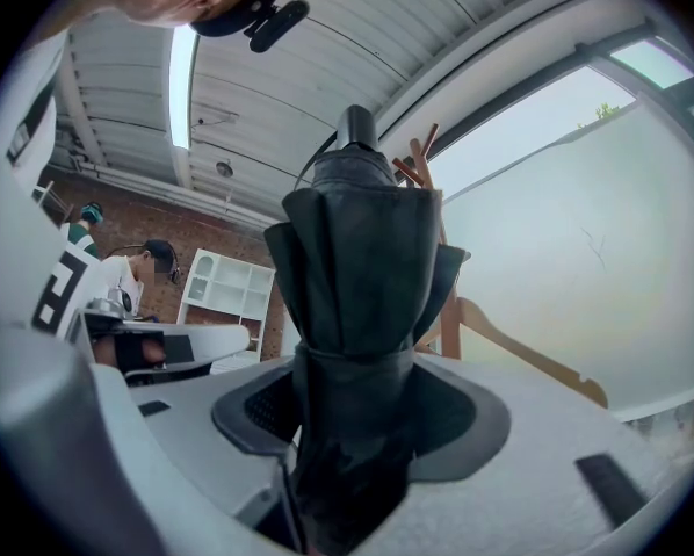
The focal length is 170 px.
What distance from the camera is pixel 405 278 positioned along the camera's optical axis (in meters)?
0.065

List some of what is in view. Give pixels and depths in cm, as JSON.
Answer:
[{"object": "stand", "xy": [452, 313], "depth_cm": 24.7}, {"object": "umbrella", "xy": [360, 268], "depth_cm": 6.4}]

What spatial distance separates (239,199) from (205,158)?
0.776m

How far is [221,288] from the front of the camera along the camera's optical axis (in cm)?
181.1

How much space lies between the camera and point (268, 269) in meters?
2.163

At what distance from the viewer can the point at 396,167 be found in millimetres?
1344

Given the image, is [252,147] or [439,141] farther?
[252,147]

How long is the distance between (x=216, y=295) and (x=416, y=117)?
2534 mm

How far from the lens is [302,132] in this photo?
1.340 metres

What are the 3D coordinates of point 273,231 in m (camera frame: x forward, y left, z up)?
(0.070, 0.031, 0.019)

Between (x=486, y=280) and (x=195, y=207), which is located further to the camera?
(x=195, y=207)

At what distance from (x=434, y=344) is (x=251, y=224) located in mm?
2552

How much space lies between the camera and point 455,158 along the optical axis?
3.137 ft

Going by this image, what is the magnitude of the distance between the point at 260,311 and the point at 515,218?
8.001 ft

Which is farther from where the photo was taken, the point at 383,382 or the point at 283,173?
the point at 283,173

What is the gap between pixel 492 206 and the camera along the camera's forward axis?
0.705 meters

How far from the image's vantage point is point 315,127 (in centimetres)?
128.4

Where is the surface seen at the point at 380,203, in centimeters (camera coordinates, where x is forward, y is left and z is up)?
(6.0, -1.2, 2.7)
